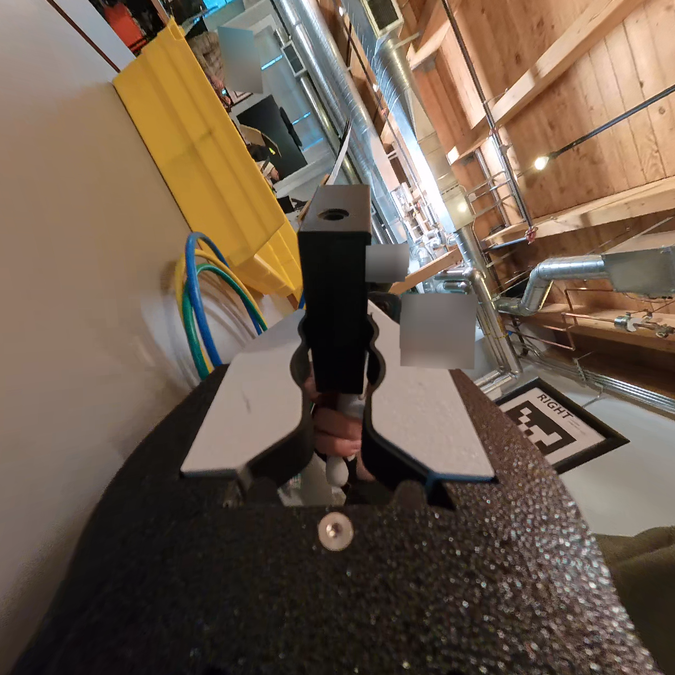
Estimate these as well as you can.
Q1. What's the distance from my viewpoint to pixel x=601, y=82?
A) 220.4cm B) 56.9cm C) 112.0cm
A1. A

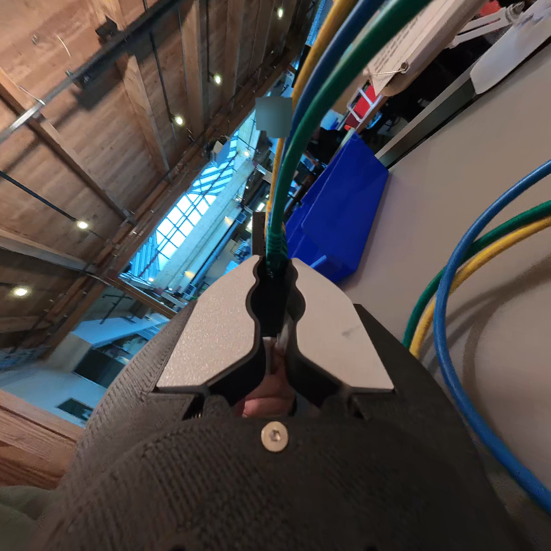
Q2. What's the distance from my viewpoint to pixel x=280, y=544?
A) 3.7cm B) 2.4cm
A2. A

